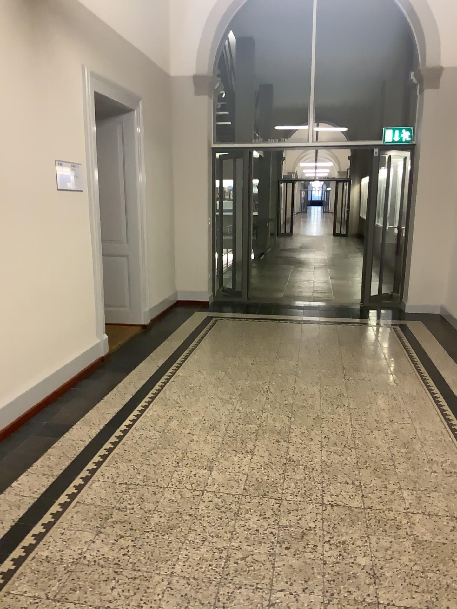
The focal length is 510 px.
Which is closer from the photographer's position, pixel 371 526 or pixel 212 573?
pixel 212 573

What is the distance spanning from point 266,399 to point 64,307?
1709mm

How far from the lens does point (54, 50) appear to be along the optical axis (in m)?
3.68

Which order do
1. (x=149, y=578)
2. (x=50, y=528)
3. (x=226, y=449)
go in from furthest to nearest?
(x=226, y=449)
(x=50, y=528)
(x=149, y=578)

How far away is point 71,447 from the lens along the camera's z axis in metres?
3.02

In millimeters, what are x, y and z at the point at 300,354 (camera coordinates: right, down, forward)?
(687, 538, 4793)

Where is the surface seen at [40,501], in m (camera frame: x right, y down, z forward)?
(-0.92, 1.00, 2.47)

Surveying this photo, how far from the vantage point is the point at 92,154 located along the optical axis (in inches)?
171

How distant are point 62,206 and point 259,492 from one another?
2524 millimetres

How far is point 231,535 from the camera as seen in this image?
225 cm

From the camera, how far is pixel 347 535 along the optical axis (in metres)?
2.26

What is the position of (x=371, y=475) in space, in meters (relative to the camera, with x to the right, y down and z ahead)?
(0.78, 0.96, 2.72)

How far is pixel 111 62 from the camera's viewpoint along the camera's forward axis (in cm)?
468

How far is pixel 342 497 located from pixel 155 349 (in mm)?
2726

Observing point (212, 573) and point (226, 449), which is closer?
point (212, 573)

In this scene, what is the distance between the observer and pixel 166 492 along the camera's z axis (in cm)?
256

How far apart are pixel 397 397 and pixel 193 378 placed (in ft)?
5.29

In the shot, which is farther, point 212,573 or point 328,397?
point 328,397

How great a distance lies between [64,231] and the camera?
387cm

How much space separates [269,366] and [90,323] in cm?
162

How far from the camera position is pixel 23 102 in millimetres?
3285

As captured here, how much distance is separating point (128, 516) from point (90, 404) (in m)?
1.39

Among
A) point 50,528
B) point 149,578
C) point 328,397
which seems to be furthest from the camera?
point 328,397
